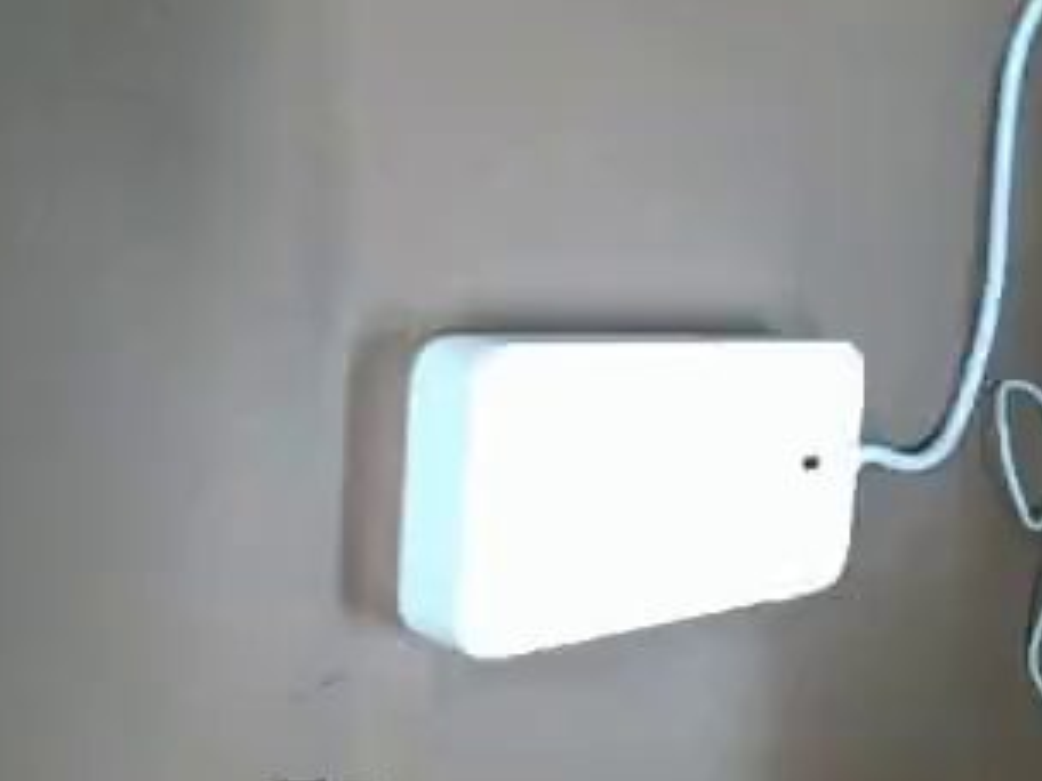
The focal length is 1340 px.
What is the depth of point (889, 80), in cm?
49.8
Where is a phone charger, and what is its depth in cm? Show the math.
Pixel: (608, 484)
Edge pixels: (630, 337), (630, 628)
Span in pixels = 628 - 337 = 291 px
Physical span ≈ 8.7 cm
Depth = focal length * physical span / span in pixels = 1340 * 8.7 / 291 = 40.1 cm
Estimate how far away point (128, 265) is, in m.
0.307
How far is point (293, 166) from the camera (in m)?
0.333
